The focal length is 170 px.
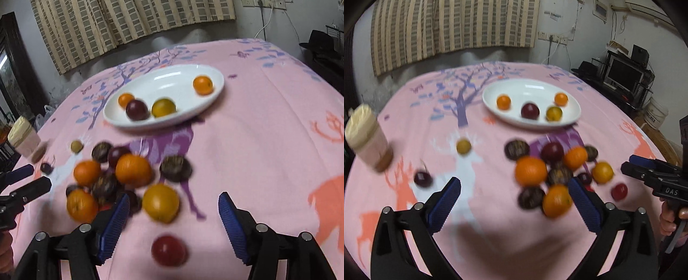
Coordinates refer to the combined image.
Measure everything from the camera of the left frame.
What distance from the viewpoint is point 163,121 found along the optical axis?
0.771 feet

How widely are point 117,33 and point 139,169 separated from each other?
3.357 ft

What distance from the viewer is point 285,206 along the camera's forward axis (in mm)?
126

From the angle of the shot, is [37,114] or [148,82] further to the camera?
[37,114]

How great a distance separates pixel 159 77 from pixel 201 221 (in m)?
0.371

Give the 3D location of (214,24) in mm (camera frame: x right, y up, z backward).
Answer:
(280, 786, -893)

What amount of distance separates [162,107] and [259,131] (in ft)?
0.499

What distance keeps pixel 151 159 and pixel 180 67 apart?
28.3cm

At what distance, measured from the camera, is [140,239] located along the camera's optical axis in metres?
0.148

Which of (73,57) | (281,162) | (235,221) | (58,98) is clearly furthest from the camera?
(58,98)

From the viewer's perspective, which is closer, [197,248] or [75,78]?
[197,248]

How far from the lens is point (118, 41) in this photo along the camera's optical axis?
92.5 cm

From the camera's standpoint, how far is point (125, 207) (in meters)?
0.103

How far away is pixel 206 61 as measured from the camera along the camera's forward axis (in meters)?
0.467

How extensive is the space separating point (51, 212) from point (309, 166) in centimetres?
38.1

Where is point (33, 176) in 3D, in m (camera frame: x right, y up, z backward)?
(-0.350, -0.083, -0.301)

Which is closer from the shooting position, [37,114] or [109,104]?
[109,104]

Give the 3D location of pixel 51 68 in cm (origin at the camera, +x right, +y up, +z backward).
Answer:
(-113.9, 70.3, -116.0)

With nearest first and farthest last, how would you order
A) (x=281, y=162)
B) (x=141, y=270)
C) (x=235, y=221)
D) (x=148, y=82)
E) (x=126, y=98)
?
1. (x=235, y=221)
2. (x=141, y=270)
3. (x=281, y=162)
4. (x=126, y=98)
5. (x=148, y=82)

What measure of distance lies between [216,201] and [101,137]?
253 mm

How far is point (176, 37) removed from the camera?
3.250 ft

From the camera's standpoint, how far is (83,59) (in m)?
1.065

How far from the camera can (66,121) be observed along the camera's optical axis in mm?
450
